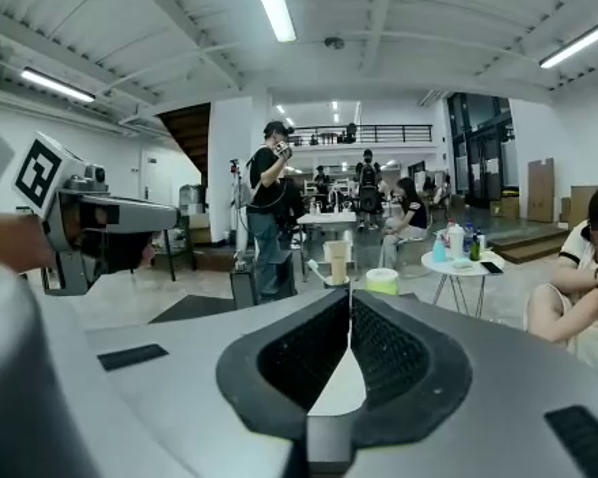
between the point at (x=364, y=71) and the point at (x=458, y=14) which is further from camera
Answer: The point at (x=364, y=71) is deeper.
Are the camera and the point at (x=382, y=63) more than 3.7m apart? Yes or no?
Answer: no
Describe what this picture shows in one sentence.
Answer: A wide-angle view past a gripper's dark jaws shows a bright, white-walled room with several people, tables, boxes and an upper level with a railing.
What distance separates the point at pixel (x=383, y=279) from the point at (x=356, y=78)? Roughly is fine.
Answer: I get 2.9m.
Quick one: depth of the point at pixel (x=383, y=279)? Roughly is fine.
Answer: 0.5m from the camera.
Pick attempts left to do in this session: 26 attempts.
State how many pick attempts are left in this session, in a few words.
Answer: 26 attempts
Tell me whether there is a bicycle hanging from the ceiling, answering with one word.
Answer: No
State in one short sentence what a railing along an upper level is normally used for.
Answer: It keeps people from falling over the edge.
